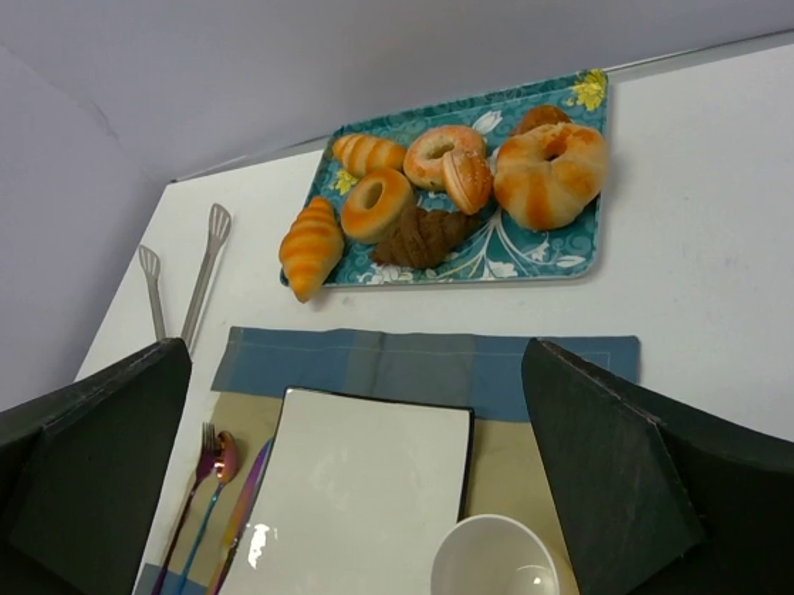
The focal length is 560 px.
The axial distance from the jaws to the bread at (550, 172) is 0.327 m.
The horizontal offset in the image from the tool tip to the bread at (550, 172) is 0.181 m right.
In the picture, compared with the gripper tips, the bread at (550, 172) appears higher.
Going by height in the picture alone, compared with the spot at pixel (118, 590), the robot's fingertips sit higher.
